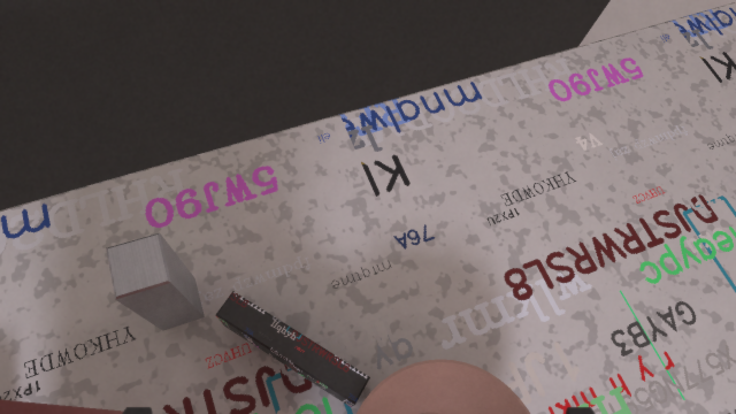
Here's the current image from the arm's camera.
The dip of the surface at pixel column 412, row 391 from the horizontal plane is 56 degrees.
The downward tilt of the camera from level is 66 degrees.
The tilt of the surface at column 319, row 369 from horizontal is 1 degree.
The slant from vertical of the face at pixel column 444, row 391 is 35 degrees.
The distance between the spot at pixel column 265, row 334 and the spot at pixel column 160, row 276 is 5.3 centimeters.
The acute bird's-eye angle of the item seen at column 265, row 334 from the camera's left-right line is 30 degrees.
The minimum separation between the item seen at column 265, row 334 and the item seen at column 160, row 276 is 1.1 centimeters.
